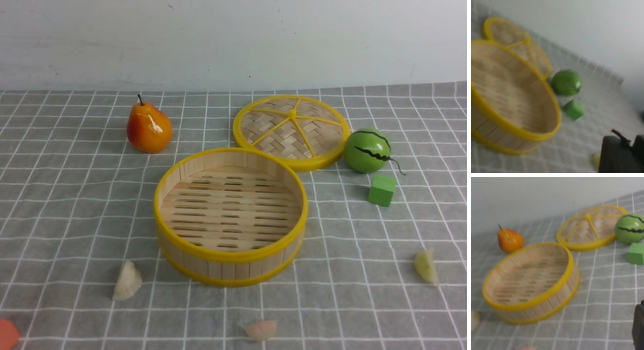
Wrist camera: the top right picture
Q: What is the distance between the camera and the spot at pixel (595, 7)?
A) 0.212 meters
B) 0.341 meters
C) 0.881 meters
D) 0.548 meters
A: C)
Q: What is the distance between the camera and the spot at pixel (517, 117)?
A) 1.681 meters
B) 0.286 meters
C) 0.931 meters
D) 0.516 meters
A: D)
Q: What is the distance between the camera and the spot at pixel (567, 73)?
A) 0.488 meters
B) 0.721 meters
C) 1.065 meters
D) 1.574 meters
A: B)
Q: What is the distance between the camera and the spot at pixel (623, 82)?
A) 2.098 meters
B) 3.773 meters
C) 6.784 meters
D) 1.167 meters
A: D)
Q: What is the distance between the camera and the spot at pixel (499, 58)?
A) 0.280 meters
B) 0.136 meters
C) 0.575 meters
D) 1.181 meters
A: C)
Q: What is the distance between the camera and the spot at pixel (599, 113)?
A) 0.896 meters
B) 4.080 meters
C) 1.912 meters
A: A)
